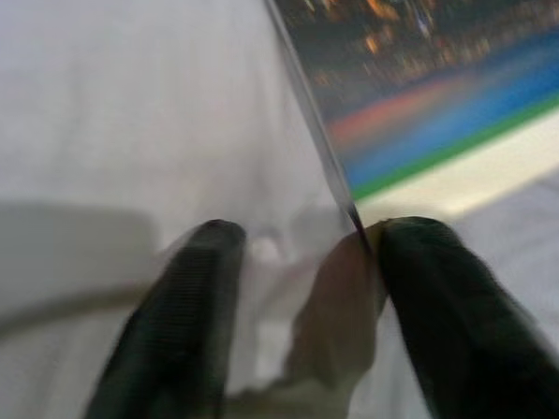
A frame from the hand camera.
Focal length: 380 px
the point at 246,183 z distance from camera: 106 millimeters
lens-to-point at 130,154 distance: 99 millimeters
the point at 407,271 / the point at 130,154 distance: 75 millimeters
range the point at 246,183 to the point at 530,226: 80 millimeters
straight-line distance the point at 308,406 to the point at 443,282: 51 millimeters
the point at 407,271 depth (from camera): 86 millimeters
farthest of the point at 443,282 and the point at 103,57: the point at 103,57
